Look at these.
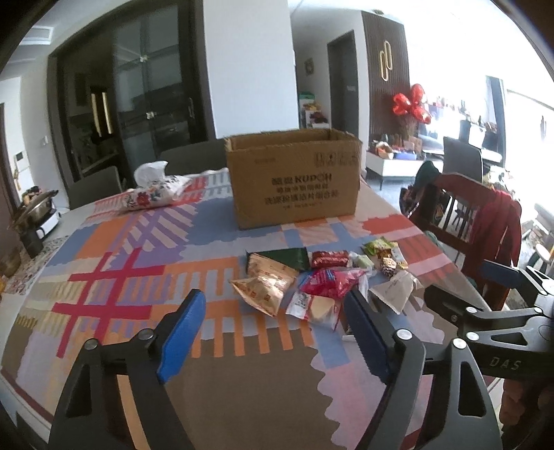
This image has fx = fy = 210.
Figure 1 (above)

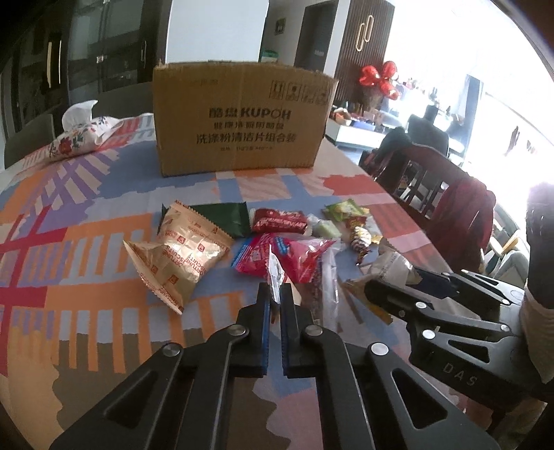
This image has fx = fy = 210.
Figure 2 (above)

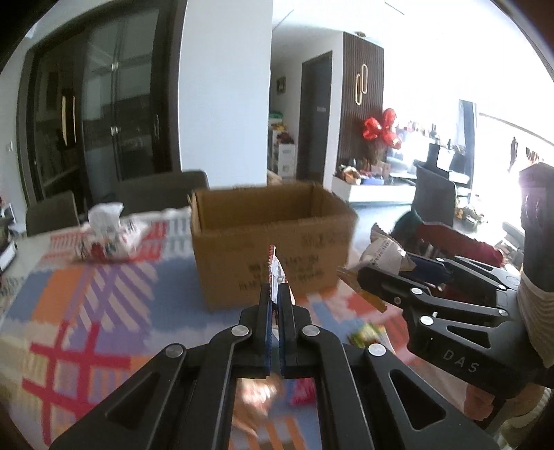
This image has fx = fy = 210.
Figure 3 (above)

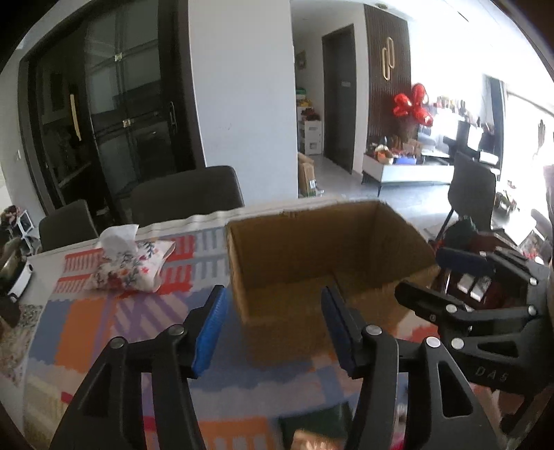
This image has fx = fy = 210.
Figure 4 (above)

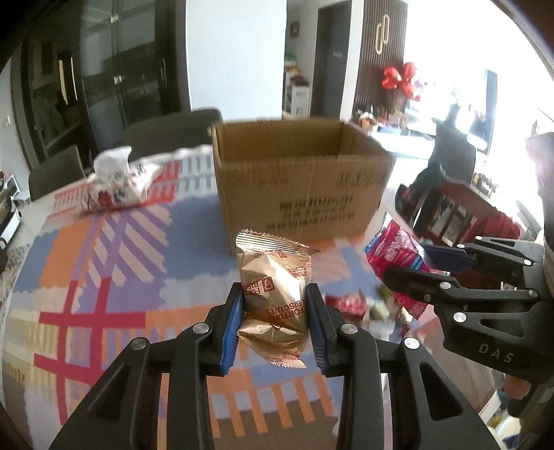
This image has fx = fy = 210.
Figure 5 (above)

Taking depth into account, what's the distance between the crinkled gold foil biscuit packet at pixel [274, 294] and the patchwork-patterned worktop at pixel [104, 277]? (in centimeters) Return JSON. {"value_cm": 32.0}
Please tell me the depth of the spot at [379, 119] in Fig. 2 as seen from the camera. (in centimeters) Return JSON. {"value_cm": 210.0}
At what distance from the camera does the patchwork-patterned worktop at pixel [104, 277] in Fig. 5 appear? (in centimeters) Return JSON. {"value_cm": 25.8}
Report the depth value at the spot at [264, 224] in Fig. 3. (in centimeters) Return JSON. {"value_cm": 41.4}
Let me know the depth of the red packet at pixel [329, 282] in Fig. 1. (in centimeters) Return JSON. {"value_cm": 23.7}
